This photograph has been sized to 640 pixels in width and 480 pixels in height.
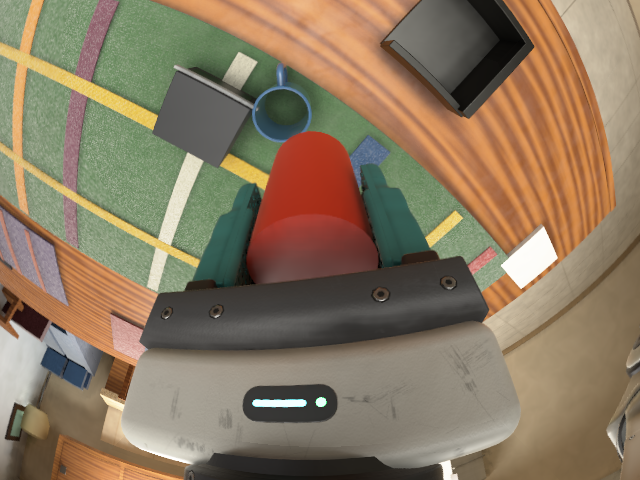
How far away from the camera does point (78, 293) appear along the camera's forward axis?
822mm

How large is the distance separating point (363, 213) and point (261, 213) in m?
0.044

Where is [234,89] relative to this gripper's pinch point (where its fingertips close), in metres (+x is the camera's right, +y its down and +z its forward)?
(-0.138, -0.225, 0.225)

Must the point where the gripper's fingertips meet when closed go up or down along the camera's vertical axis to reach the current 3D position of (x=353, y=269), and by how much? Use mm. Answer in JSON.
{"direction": "down", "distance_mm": 39}

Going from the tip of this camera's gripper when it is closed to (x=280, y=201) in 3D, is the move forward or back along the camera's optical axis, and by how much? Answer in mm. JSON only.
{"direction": "back", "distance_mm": 46}

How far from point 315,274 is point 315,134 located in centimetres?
9.8

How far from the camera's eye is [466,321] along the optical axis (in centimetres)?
5.3

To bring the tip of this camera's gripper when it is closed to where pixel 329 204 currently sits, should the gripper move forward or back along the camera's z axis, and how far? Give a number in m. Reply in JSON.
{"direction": "back", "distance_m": 0.052}

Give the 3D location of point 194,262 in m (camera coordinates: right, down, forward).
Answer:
(-0.342, 0.061, 0.661)

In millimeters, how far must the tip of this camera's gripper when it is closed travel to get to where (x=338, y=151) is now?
31

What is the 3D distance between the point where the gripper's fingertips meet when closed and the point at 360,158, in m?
0.374

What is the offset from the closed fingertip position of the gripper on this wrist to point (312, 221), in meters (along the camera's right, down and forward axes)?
(0.002, 0.020, -0.056)

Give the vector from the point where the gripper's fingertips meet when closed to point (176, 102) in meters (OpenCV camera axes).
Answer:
(-0.222, -0.190, 0.183)

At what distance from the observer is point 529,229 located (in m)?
0.649

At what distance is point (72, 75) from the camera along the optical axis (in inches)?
11.94

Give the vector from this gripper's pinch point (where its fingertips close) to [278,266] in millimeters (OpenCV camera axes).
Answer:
(-12, 38, -42)

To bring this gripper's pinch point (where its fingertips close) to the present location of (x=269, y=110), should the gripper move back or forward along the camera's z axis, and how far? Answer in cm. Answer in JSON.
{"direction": "forward", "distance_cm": 27.9}

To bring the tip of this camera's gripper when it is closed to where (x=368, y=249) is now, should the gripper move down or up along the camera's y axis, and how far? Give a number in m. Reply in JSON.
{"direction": "down", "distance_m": 0.031}

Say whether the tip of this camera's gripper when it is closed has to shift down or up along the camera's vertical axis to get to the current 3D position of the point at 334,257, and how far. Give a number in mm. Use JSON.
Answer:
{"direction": "down", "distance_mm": 34}
